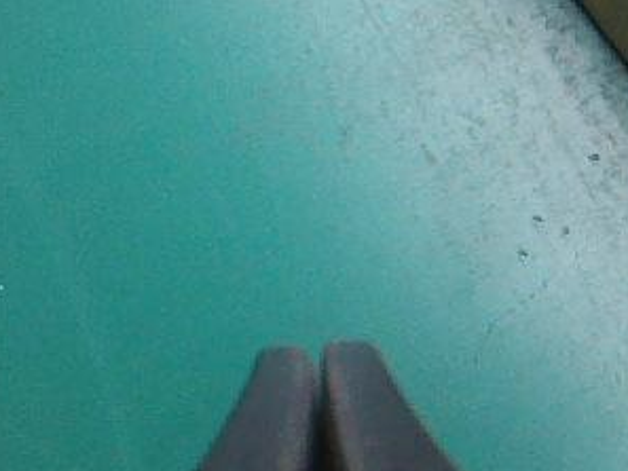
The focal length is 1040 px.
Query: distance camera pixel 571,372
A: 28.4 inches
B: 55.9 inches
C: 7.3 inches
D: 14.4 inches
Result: D
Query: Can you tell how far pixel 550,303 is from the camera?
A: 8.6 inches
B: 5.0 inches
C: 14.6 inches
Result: C
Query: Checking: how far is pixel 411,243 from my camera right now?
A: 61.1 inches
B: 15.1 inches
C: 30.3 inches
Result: B
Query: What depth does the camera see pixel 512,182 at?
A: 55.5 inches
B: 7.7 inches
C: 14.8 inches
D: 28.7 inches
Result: C
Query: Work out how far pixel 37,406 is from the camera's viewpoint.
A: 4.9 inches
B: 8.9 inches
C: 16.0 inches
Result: C
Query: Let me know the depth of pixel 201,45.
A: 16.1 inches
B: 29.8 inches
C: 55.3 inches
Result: A
